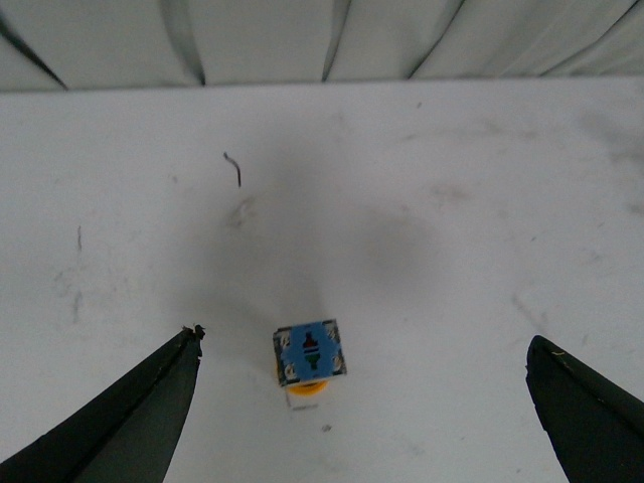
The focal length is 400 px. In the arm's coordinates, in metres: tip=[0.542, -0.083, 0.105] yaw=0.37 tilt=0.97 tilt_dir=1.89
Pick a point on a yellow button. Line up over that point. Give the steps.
Yellow button: pixel (311, 357)
Spot straight below the gripper: (318, 386)
Error right in the picture ≈ -0.004 m
Error up in the picture ≈ 0.014 m
Picture right, in the arm's axes = (cos(yaw), sin(yaw)) = (cos(0.37), sin(0.37)) = (0.932, 0.362)
Picture up, in the arm's axes = (-sin(yaw), cos(yaw)) = (-0.362, 0.932)
Move = error right × picture right + error up × picture up = -0.004 × (0.932, 0.362) + 0.014 × (-0.362, 0.932) = (-0.009, 0.012) m
Target = tip + move = (0.542, -0.083) + (-0.009, 0.012) = (0.533, -0.071) m
Distance to move = √((-0.009)² + 0.012²) = 0.015 m
Lined up already (within 0.02 m)? 0.015 < 0.02, so yes
